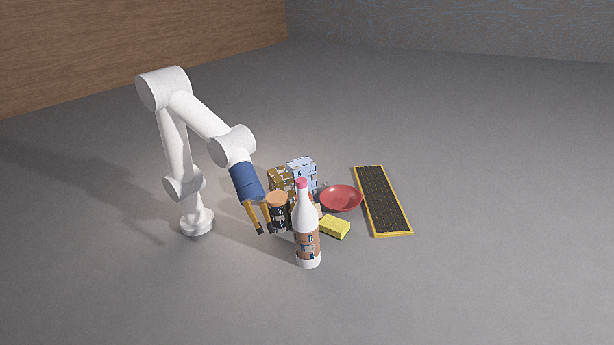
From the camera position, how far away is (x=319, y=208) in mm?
1113

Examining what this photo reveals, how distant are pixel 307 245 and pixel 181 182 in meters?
0.45

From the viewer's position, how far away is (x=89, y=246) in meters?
1.07

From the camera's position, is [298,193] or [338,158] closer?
[298,193]

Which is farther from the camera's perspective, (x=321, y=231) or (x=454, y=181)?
(x=454, y=181)

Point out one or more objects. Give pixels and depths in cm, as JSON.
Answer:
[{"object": "sponge", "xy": [334, 226], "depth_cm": 102.3}, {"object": "bowl", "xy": [340, 198], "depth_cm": 120.3}, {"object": "bottle", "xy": [305, 228], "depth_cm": 83.7}, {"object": "jar", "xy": [279, 210], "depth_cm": 100.4}]

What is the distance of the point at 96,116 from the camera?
2204mm

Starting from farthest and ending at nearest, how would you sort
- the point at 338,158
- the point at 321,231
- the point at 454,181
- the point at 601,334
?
the point at 338,158
the point at 454,181
the point at 321,231
the point at 601,334

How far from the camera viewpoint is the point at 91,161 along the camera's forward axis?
1.62 meters

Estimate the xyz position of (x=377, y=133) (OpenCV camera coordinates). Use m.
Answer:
(0.386, -0.211, 1.664)

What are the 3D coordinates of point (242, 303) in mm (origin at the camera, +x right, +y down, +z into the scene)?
(-179, 362, 843)

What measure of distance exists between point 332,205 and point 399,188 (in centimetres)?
29.5

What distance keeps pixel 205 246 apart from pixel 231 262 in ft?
0.42

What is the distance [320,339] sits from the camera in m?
0.75

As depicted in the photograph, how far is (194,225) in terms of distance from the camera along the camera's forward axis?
1.08 meters

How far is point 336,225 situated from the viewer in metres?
1.03

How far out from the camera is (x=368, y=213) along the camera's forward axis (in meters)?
1.10

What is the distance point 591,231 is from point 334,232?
81.7 centimetres
